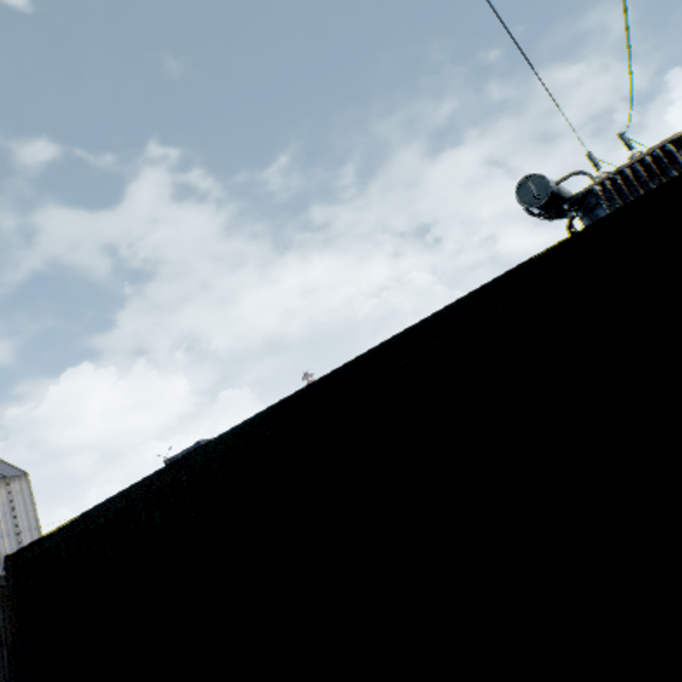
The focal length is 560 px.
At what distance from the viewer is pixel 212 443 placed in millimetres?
5508

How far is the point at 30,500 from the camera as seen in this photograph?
3858 centimetres

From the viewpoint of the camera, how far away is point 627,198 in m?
11.5

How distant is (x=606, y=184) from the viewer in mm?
11728

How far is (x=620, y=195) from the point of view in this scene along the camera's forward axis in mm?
12071

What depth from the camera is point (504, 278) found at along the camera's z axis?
3677 mm
